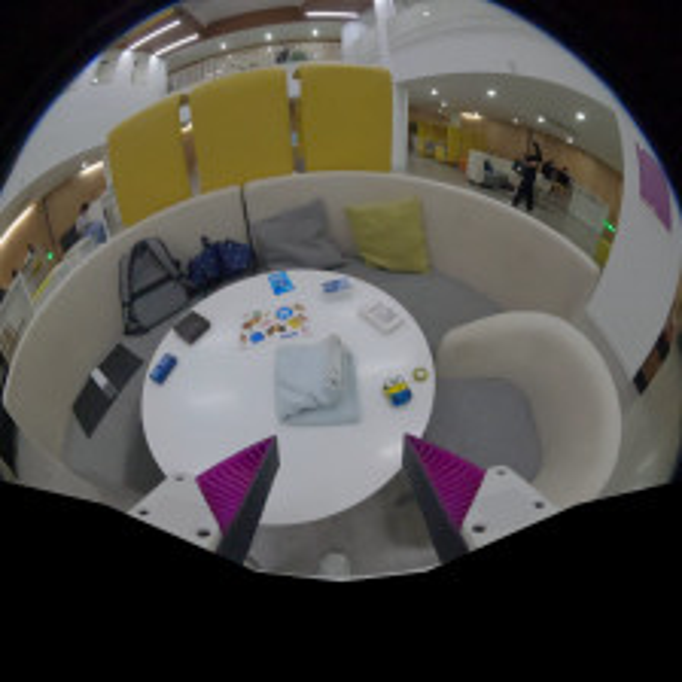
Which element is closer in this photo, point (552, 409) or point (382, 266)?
point (552, 409)

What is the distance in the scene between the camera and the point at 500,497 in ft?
0.250

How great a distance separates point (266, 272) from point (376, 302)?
888mm

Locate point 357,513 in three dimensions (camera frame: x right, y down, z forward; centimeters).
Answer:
(7.2, 76.0, 98.8)

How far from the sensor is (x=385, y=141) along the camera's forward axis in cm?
132.2

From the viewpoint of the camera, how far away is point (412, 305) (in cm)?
119.7

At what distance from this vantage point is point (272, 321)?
778mm

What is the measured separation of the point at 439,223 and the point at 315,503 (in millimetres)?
1366

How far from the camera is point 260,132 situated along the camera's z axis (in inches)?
43.62

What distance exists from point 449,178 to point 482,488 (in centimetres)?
645.9

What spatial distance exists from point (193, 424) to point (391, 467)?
1.511 ft

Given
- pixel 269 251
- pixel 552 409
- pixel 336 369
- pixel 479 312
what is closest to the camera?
pixel 336 369

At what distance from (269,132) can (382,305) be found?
1.257 metres

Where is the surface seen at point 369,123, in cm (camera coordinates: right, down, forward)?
(17.4, -132.1, 120.8)

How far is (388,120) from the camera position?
121.1 cm

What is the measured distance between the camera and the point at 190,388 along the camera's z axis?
61.6cm

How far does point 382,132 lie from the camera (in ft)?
4.173

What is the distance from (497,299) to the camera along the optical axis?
1.223m

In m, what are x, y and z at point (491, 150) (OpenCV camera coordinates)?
(4.773, -6.003, 5.701)

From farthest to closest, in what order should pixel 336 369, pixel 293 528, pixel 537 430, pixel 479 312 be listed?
pixel 479 312 > pixel 293 528 > pixel 537 430 > pixel 336 369

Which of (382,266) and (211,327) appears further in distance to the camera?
(382,266)

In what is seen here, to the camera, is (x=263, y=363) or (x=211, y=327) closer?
(x=263, y=363)

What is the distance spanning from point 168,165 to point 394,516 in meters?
2.165
